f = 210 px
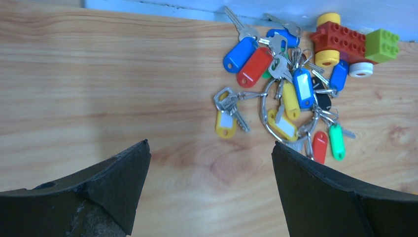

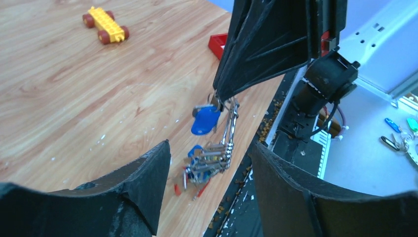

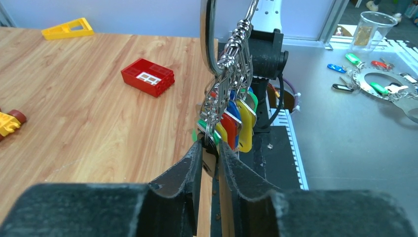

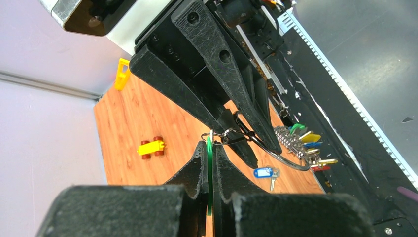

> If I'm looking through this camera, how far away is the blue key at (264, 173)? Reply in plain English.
The camera is 19.6 inches from the blue key at (264, 173).
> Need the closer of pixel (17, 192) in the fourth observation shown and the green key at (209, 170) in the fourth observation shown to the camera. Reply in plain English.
The green key at (209, 170) in the fourth observation shown is nearer.
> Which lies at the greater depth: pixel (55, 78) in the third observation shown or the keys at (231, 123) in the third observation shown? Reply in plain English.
Pixel (55, 78) in the third observation shown, I'd say.
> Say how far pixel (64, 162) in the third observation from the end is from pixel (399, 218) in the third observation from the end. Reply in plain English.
Somewhere around 14.2 inches.
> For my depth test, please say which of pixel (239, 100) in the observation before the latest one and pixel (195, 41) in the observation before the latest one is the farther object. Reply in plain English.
Pixel (195, 41) in the observation before the latest one is deeper.
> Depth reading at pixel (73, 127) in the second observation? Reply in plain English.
I'd estimate 13.1 inches.
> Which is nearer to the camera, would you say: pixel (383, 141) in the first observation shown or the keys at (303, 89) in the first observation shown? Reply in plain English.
Looks like the keys at (303, 89) in the first observation shown.
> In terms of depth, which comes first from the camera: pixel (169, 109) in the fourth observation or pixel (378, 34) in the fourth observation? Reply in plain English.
The nearer one is pixel (378, 34) in the fourth observation.
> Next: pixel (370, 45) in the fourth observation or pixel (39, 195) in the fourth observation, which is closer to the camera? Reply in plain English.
Pixel (370, 45) in the fourth observation is closest.
